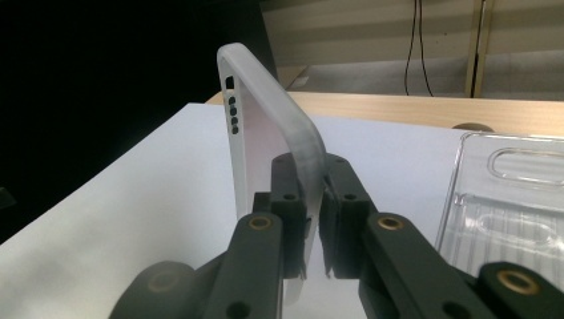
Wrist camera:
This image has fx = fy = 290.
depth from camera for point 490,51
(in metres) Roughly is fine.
1.22 metres.
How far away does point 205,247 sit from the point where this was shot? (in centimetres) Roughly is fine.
32 centimetres.
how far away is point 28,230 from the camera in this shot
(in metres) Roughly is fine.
0.45 metres.
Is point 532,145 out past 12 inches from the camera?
No.
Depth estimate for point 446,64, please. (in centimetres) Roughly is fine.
139 centimetres.
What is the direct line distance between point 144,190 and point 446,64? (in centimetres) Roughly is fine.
148 centimetres.
